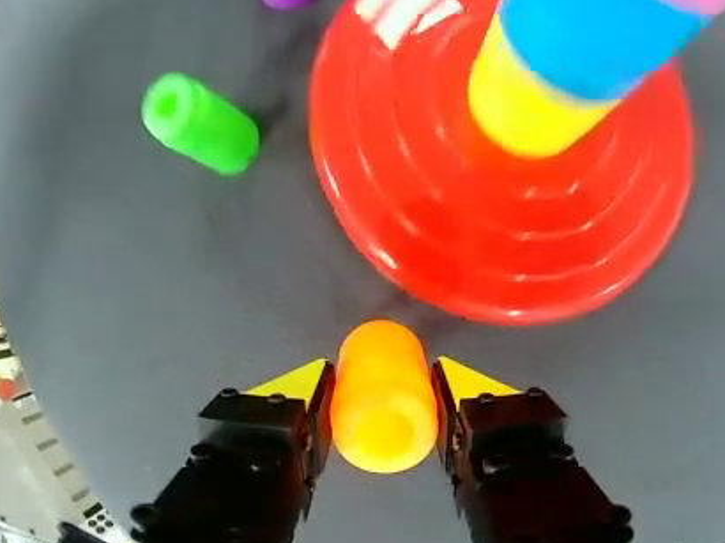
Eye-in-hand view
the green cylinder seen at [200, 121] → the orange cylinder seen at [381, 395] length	10 centimeters
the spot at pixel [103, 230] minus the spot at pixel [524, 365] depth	3 centimeters
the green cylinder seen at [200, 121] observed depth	11 centimeters
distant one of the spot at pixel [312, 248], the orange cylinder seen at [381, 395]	the spot at pixel [312, 248]
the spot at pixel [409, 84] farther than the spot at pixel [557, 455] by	6 centimeters
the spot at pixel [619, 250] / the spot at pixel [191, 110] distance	16 centimeters
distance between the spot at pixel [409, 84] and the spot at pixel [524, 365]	12 centimeters
